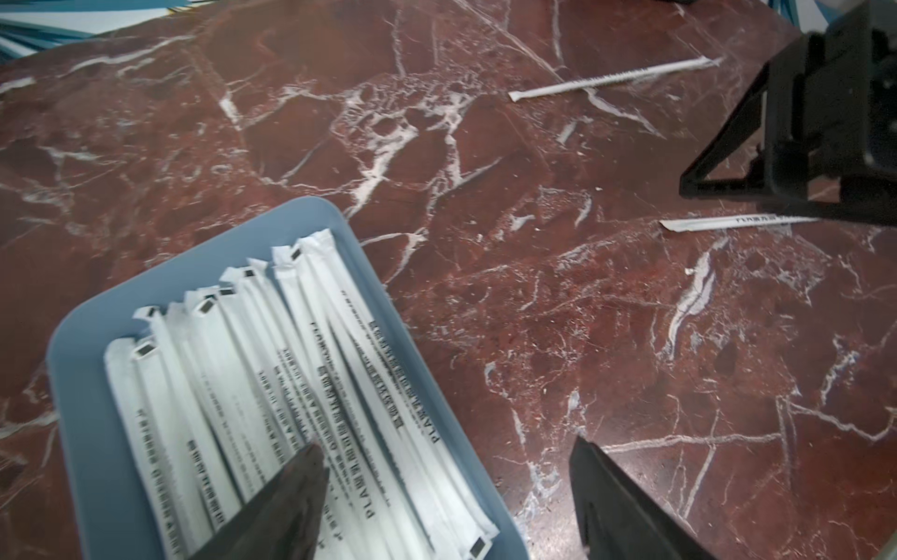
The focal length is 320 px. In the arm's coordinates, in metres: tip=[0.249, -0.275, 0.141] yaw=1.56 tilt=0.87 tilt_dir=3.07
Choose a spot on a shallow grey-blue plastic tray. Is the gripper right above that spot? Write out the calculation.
Shallow grey-blue plastic tray: pixel (117, 523)
Going straight down, the gripper lands at: (434, 437)
Gap right in the picture ≈ -0.171 m
Gap up in the picture ≈ -0.038 m
Picture right, in the arm's axes = (cos(yaw), sin(yaw)) = (cos(1.56), sin(1.56)) = (0.011, 1.000)
Picture up, in the arm's axes = (-sin(yaw), cos(yaw)) = (-1.000, 0.011)
Move = gap right * picture right + gap up * picture up = -0.171 * (0.011, 1.000) + (-0.038) * (-1.000, 0.011) = (0.036, -0.171) m
New position = tip + move = (0.249, -0.275) + (0.036, -0.171) = (0.285, -0.446) m
Length of the move = sqrt(0.036^2 + (-0.171)^2) = 0.175 m
Lined up (within 0.02 m)? 0.175 >= 0.02, so no
